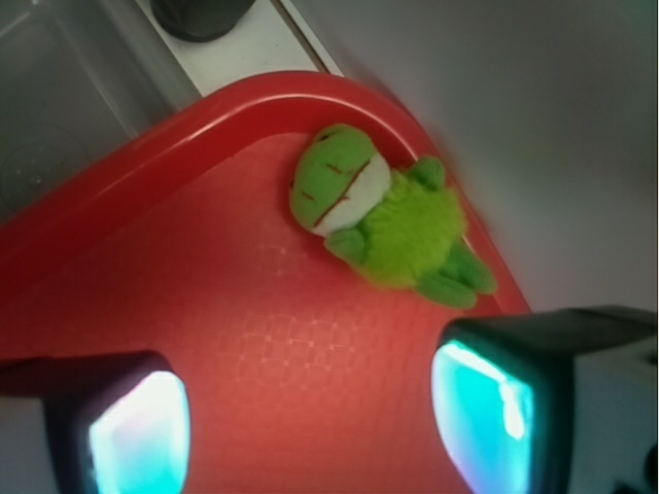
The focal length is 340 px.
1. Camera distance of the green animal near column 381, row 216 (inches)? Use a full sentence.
The green animal near column 381, row 216 is at a depth of 4.1 in.
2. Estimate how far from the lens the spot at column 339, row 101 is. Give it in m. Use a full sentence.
Relative to the camera, the spot at column 339, row 101 sits at a depth of 0.114 m.
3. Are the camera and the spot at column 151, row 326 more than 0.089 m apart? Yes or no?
yes
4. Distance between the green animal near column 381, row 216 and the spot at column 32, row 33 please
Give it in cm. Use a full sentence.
Taking depth into account, the green animal near column 381, row 216 and the spot at column 32, row 33 are 20.7 cm apart.
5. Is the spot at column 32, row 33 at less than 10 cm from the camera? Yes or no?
no
